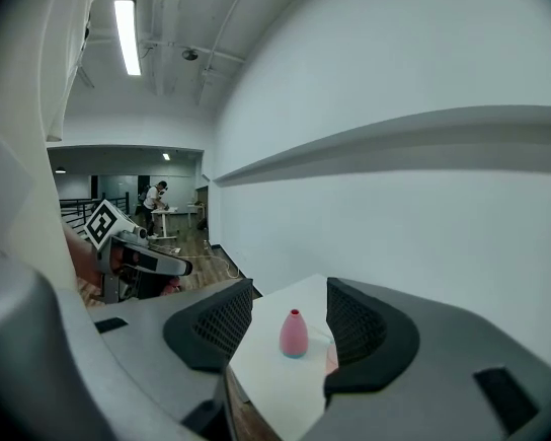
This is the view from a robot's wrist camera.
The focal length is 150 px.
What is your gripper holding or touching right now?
Your question has a simple answer: my gripper is open and doesn't appear to be holding anything.
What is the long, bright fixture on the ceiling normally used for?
It is normally used to light up the room.
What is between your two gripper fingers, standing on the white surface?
It is a pink, rounded object that narrows to a small red top, like a little vase or bottle.
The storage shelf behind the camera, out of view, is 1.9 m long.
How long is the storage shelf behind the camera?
1.9 m
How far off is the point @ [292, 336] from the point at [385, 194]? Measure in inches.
The estimated distance from the point @ [292, 336] to the point at [385, 194] is 24.6 inches.
